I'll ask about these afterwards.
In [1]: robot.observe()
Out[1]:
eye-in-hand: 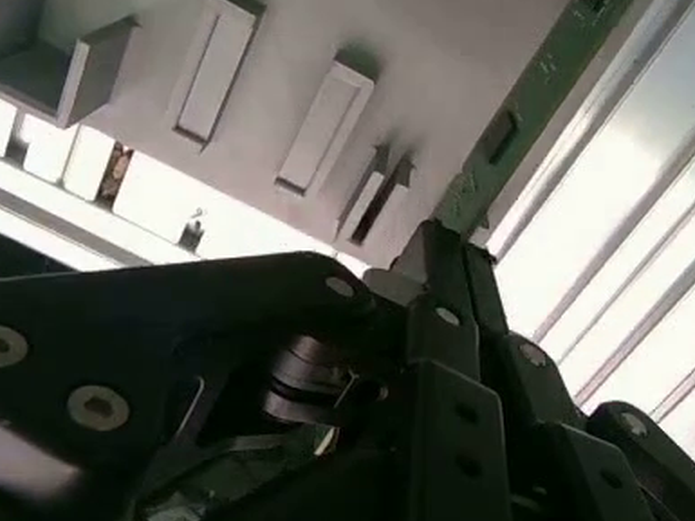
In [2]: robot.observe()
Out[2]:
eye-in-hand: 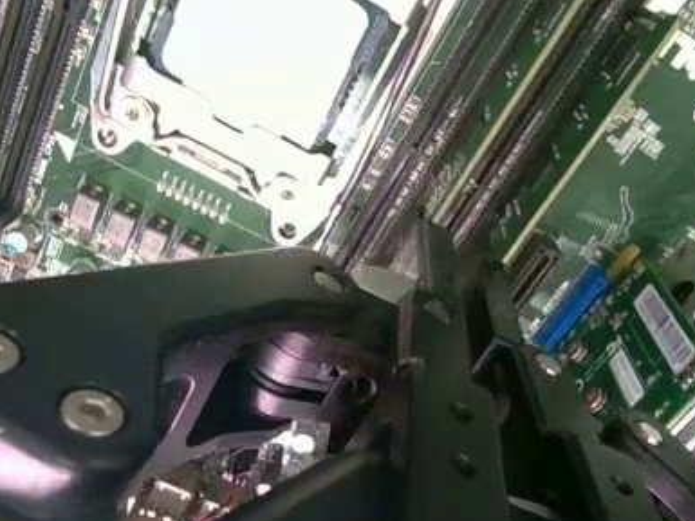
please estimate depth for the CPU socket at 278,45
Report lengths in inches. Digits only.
7.3
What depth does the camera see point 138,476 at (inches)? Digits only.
3.0
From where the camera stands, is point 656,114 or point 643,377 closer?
point 643,377
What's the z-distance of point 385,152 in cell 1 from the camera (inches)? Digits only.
11.2
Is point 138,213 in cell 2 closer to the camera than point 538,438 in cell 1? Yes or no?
No.
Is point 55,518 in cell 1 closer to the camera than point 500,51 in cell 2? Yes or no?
Yes.
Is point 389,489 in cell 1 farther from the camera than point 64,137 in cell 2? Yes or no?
No.
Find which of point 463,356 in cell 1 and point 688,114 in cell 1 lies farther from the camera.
point 688,114 in cell 1
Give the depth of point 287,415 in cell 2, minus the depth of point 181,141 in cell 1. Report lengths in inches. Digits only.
-7.3
